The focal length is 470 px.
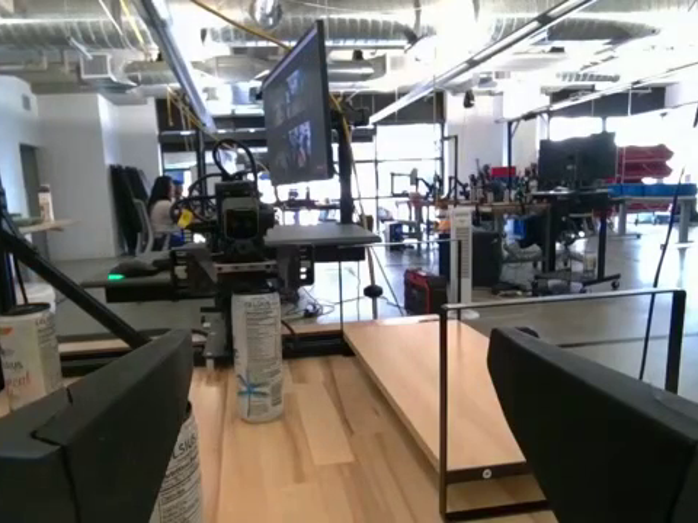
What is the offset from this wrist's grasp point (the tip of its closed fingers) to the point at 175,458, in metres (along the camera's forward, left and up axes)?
(0.125, 0.089, -0.083)

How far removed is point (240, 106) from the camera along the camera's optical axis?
500.6 centimetres

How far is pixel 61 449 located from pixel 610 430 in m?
0.077

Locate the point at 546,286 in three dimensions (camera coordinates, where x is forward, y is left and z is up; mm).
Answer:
(4743, -1884, -246)

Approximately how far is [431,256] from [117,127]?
3.713 m

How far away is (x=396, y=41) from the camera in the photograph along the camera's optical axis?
449.0 cm

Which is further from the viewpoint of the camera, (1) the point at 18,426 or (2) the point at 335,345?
(2) the point at 335,345

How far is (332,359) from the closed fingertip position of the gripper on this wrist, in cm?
66.6

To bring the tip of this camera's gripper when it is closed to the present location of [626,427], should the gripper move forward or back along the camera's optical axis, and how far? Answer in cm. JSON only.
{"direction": "back", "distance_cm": 3.8}

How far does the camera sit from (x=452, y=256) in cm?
401.7

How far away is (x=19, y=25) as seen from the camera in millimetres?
3632

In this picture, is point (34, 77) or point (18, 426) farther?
point (34, 77)

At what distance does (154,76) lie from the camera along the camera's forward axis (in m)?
4.709

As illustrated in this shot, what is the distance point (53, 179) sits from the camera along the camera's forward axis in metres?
4.844

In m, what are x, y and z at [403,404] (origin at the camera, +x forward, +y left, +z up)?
(0.504, -0.056, -0.151)

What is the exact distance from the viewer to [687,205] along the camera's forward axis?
522.8 cm

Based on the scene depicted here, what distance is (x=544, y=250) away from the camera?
5080 mm

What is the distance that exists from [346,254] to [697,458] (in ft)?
3.817

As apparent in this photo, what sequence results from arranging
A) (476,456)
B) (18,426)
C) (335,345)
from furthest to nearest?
(335,345) > (476,456) > (18,426)

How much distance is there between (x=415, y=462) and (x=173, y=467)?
30.0cm

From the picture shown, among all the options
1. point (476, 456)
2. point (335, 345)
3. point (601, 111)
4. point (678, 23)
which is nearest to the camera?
point (476, 456)

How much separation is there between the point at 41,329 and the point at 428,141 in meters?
5.142

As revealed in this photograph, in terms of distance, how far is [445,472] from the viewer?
0.388m

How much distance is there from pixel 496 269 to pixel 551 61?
2.346 meters

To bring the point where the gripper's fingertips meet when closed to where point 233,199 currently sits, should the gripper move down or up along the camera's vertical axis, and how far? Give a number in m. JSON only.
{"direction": "up", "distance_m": 0.098}

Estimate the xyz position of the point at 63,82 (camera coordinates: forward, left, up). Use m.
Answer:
(4.735, 3.051, 1.924)

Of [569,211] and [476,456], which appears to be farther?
[569,211]
